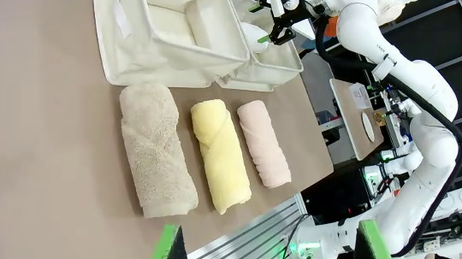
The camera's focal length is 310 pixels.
Q: For grasp planning: is the width of the tan towel at (x=165, y=186) less than 4 centimeters? True or false?
A: false
Q: In terms of width, is the yellow towel at (x=212, y=124) larger than 10 centimeters? True or false?
A: false
Q: Using the tan towel at (x=165, y=186) as the origin, is the yellow towel at (x=212, y=124) up or down along the image's vertical axis?
A: up
